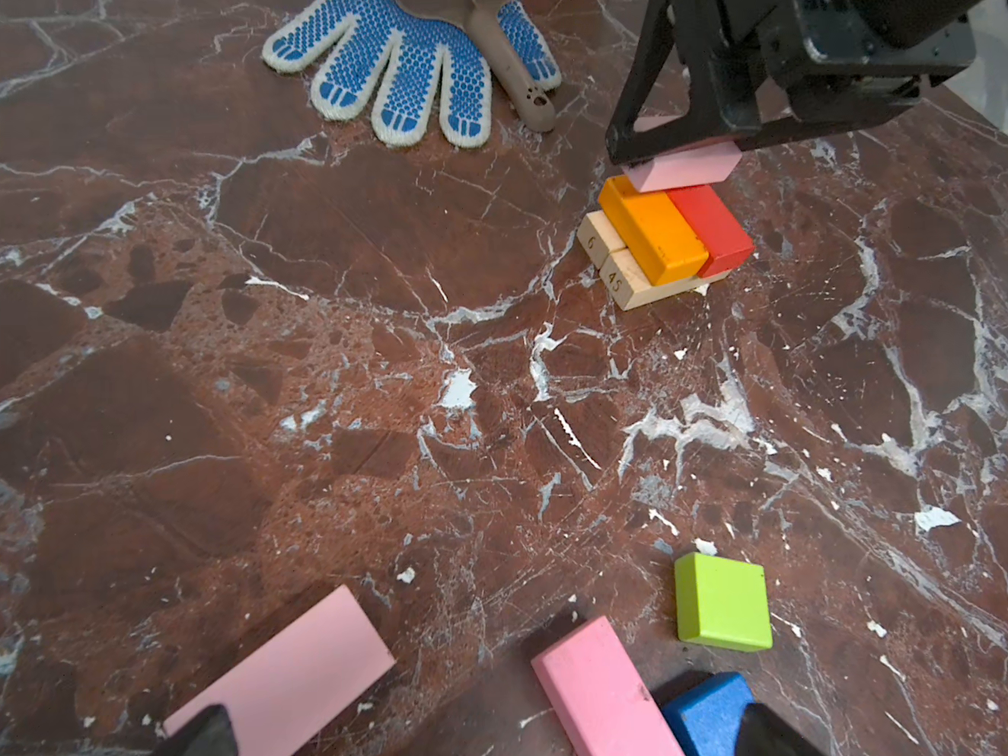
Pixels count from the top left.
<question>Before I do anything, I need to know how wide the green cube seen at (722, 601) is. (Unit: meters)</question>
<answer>Maybe 0.035 m.</answer>
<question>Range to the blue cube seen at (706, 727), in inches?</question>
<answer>Around 7.0 in.</answer>
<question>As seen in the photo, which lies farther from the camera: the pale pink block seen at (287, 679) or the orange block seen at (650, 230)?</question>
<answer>It's the orange block.</answer>
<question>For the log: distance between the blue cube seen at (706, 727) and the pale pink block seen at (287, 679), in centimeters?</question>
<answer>approx 14.0 cm</answer>
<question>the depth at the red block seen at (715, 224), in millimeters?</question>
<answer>Its depth is about 263 mm.</answer>
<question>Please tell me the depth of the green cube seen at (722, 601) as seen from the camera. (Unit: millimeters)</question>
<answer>The depth is 197 mm.</answer>
